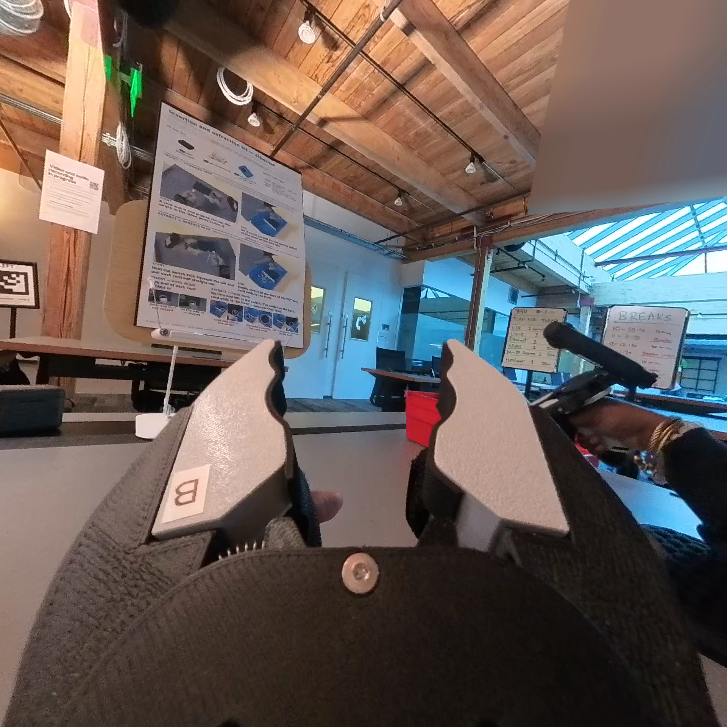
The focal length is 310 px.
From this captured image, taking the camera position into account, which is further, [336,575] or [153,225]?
[153,225]

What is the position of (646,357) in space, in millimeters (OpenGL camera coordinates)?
(1132, 25, -1220)

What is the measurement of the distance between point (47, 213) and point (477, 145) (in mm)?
4000

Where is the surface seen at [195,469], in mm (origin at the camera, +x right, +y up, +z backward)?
(-39, -25, -71)

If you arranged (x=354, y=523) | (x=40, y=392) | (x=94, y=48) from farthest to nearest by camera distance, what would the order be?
1. (x=94, y=48)
2. (x=40, y=392)
3. (x=354, y=523)

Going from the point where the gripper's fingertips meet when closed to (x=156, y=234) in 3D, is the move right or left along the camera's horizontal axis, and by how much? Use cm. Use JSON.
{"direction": "left", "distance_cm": 33.8}

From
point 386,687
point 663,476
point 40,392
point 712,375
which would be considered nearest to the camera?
point 386,687

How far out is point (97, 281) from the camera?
4.796m

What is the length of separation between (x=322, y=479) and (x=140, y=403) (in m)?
1.891

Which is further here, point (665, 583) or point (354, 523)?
point (354, 523)

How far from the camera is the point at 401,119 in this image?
327.4 cm

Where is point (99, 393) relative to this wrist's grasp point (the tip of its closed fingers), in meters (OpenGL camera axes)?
(-3.233, -0.378, -3.586)

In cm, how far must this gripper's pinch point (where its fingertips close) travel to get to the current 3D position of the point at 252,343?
46.7

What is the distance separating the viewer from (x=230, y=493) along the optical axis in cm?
6.6

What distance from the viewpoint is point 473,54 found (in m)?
2.499

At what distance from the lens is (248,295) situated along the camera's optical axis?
577 millimetres

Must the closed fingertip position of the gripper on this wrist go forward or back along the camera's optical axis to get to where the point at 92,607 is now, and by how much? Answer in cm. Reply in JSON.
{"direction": "back", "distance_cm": 9.5}

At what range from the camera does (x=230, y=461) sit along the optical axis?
0.072 metres

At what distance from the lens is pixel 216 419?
0.084 meters

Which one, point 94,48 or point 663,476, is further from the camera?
point 94,48

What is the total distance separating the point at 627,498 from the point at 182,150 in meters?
0.951

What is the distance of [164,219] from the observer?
509 mm

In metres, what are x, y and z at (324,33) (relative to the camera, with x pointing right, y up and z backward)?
(-0.318, 2.703, -2.501)

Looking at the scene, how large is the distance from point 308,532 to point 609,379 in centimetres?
39.6

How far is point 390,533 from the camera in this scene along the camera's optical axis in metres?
0.288

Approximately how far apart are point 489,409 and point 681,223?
6.731 meters

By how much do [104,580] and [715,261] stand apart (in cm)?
719.8
